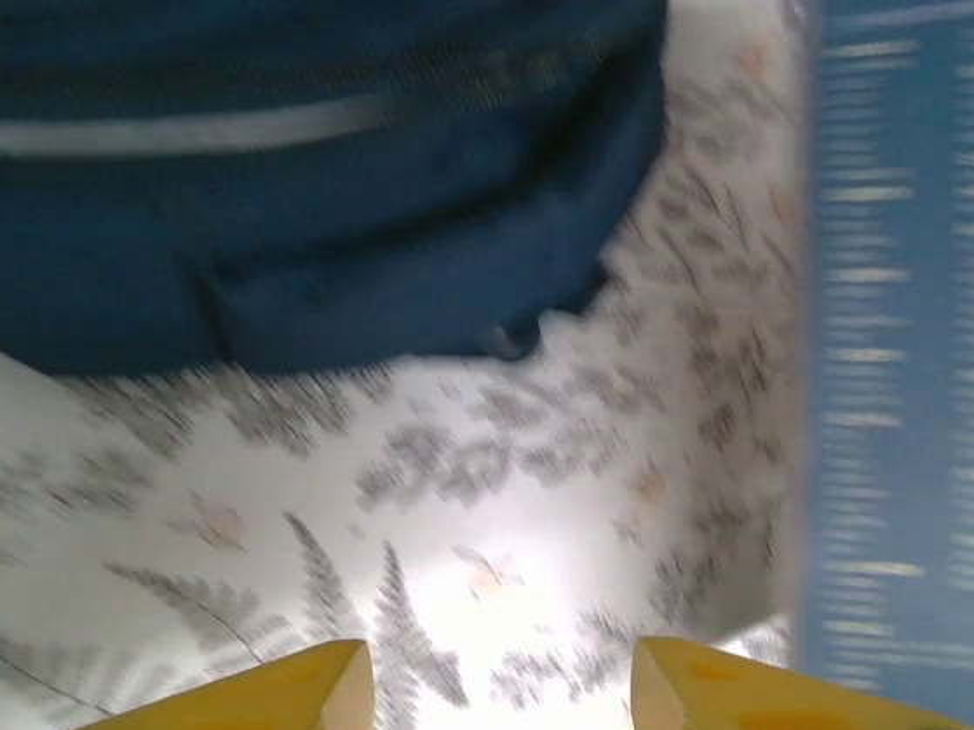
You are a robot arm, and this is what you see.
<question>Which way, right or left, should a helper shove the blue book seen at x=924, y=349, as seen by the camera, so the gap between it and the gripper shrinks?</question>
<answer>Left.</answer>
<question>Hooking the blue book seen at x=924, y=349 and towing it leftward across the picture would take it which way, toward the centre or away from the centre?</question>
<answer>Toward the centre.</answer>
